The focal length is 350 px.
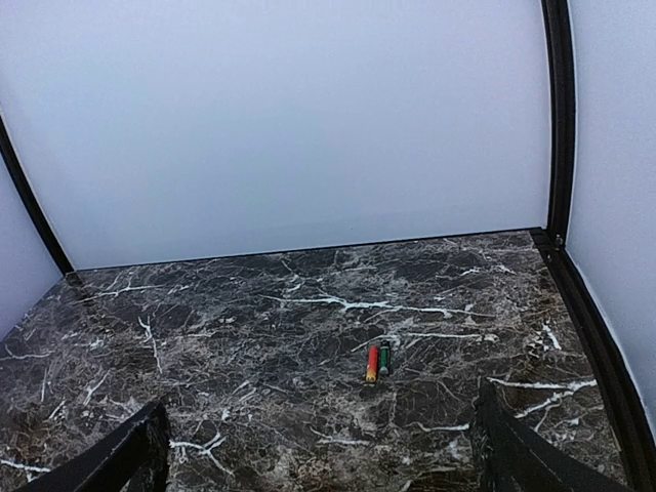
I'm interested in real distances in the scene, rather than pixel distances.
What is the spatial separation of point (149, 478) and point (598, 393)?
1.199 feet

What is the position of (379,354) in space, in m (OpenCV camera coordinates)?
(0.067, 0.117, 0.369)

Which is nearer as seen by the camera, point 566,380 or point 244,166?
point 566,380

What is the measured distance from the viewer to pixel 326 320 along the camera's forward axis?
0.443 meters

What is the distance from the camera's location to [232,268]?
2.010ft

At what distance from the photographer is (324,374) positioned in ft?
1.204

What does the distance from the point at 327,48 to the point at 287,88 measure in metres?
0.087

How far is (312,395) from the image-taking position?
0.347m

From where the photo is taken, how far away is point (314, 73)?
0.477m

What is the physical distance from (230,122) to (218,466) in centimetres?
49.5

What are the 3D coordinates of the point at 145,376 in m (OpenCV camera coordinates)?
(-0.238, 0.178, 0.419)

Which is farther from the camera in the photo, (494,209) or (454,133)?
(494,209)

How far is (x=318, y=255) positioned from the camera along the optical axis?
583mm

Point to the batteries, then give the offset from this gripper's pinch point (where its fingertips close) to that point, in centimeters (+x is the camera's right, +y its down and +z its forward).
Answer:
[378,361], offset (6.4, 7.1, 26.6)

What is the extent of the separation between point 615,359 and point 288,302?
43.1cm

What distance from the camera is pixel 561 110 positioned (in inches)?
15.74

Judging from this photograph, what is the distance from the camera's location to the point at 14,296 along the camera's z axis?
68.0cm

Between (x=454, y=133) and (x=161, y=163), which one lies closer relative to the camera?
(x=454, y=133)
